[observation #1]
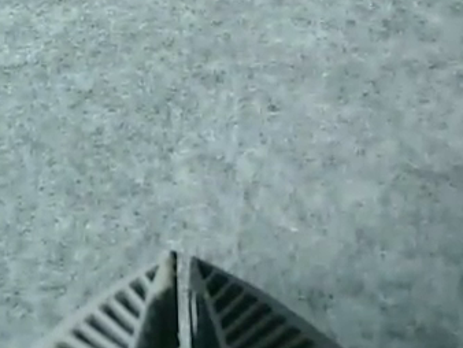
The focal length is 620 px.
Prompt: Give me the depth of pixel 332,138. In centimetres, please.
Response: 20.4 cm

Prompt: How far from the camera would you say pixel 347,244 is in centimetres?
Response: 18.7 cm

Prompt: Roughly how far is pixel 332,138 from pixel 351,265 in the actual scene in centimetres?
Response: 4.4 cm

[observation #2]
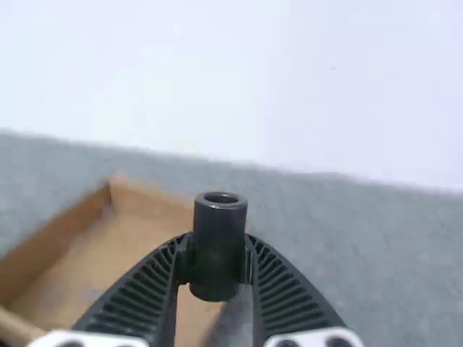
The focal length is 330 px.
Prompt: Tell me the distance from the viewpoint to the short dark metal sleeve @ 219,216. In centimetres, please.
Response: 11.0 cm

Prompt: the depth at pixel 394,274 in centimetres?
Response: 32.4 cm

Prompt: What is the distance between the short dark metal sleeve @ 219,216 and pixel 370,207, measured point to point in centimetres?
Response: 36.6 cm

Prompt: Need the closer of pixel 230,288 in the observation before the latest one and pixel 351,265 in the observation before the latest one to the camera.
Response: pixel 230,288 in the observation before the latest one

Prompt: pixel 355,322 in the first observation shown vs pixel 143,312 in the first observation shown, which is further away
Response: pixel 355,322 in the first observation shown

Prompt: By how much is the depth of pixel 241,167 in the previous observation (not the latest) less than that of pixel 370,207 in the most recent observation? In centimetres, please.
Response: 22.6 cm

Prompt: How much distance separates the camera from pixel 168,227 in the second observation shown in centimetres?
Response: 35.5 cm

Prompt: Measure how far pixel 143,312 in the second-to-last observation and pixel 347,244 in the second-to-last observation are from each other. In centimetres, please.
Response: 9.3 cm

